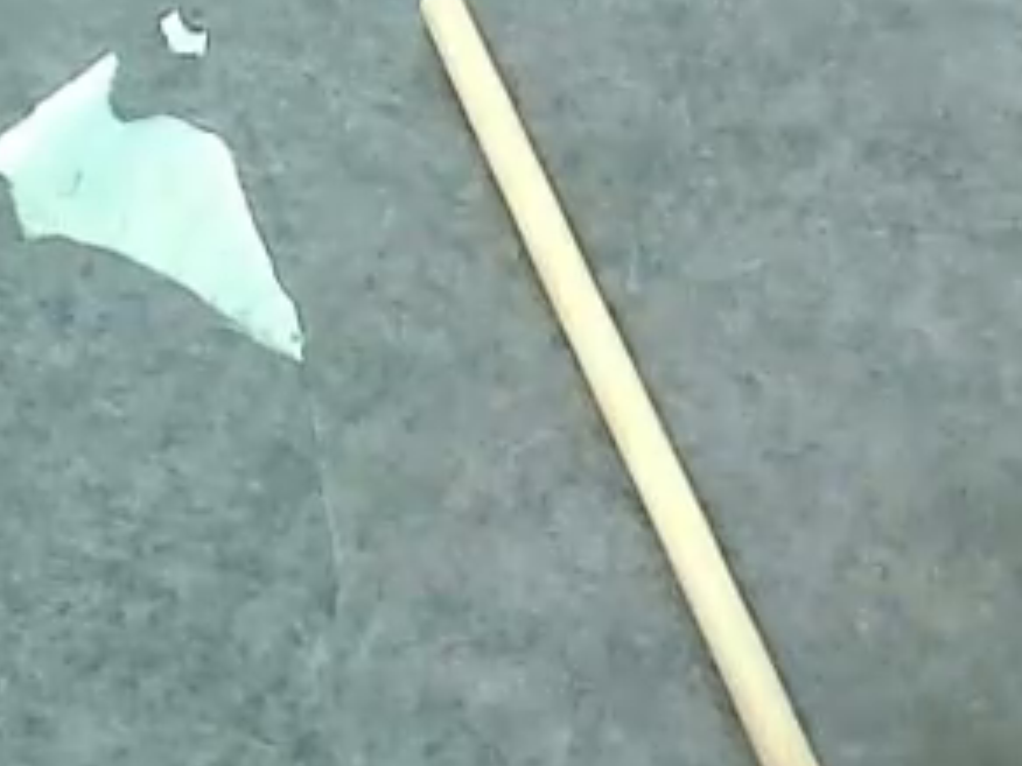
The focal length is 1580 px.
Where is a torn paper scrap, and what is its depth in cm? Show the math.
Position in the image: (148, 190)
Edge pixels: (30, 114), (300, 326)
Size in pixels = sqrt((300 - 30)^2 + (326 - 114)^2) = 343 px
Real size: about 4.2 cm
Depth = focal length * real size / size in pixels = 1580 * 4.2 / 343 = 19.3 cm
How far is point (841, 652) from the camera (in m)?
0.182
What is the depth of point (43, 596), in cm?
17.0
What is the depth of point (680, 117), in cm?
20.4
